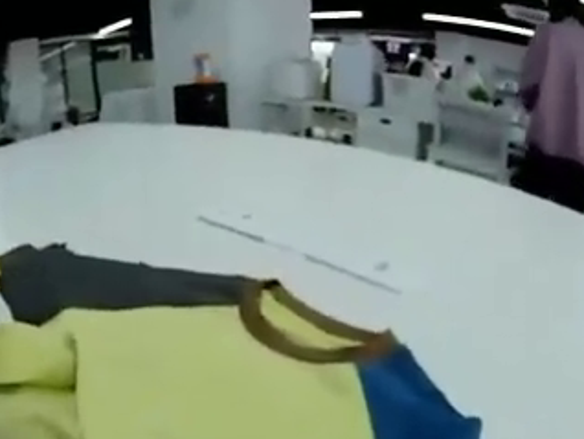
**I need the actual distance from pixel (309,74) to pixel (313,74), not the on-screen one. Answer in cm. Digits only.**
3.2

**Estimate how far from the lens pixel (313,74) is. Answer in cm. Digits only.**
255.1

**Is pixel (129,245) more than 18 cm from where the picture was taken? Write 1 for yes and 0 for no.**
1

